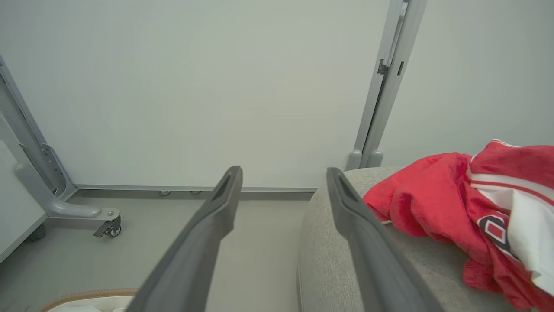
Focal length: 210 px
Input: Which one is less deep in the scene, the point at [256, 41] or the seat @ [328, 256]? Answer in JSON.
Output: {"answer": "seat @ [328, 256]"}
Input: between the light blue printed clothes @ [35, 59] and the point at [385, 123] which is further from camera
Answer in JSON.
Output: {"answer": null}
